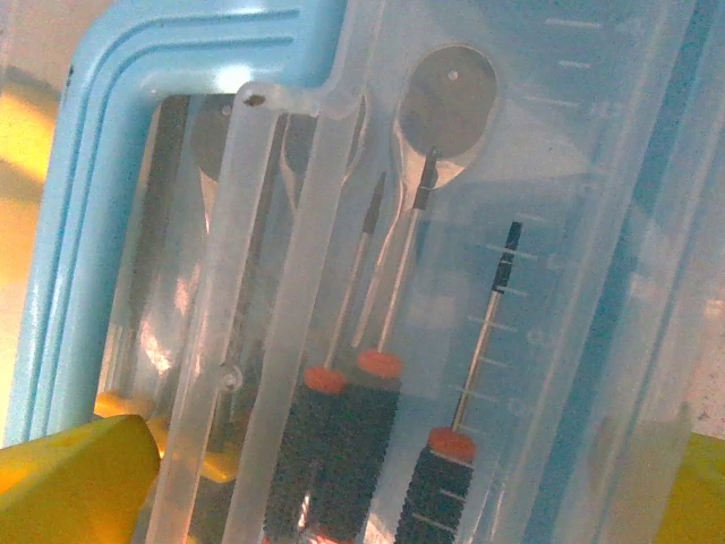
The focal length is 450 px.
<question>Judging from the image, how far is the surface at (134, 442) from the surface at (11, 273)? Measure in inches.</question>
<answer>Straight line: 8.2 in.</answer>
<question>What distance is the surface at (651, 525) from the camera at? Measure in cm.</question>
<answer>It's about 7.5 cm away.</answer>
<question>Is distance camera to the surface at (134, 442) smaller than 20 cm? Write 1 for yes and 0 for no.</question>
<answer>1</answer>
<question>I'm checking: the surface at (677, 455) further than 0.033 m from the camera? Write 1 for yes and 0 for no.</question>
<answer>1</answer>
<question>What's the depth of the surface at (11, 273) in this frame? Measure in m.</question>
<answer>About 0.234 m from the camera.</answer>
